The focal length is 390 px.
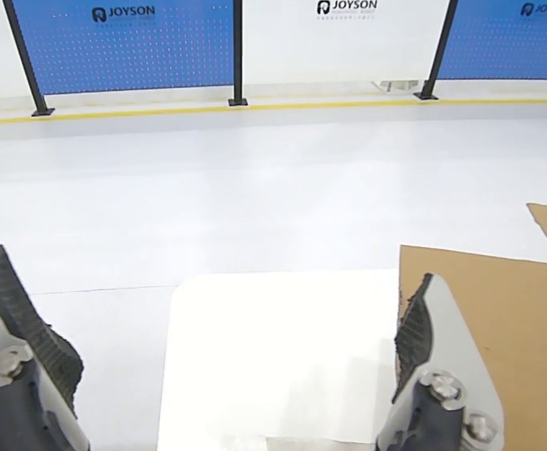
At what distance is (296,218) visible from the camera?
1.738 meters

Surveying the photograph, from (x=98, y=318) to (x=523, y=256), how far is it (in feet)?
5.447

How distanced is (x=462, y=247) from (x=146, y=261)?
1.284 meters

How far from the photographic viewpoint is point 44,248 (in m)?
1.459

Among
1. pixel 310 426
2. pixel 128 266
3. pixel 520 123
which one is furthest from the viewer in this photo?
pixel 520 123

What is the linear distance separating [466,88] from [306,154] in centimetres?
184.1

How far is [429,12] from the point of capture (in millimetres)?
2820

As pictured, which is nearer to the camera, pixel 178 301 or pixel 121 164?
pixel 178 301

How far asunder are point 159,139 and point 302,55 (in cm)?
121.1

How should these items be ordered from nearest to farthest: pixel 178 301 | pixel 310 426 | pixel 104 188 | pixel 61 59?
pixel 310 426 < pixel 178 301 < pixel 104 188 < pixel 61 59

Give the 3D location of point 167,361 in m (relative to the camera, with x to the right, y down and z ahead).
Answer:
(-0.112, 0.145, 0.390)

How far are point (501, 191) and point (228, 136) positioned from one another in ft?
4.943

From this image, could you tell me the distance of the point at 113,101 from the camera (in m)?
2.779

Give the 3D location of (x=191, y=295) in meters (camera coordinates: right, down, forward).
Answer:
(-0.102, 0.087, 0.469)

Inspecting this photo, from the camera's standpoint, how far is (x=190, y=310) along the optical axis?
45.0 centimetres

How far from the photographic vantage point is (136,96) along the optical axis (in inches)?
110.73

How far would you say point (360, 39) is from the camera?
284.3 cm

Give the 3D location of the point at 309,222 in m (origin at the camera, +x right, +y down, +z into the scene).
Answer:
(0.154, -0.012, 1.725)

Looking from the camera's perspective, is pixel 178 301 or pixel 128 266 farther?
pixel 128 266

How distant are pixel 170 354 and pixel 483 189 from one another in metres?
2.068

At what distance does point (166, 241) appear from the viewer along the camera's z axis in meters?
1.546

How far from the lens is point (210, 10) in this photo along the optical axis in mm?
2542
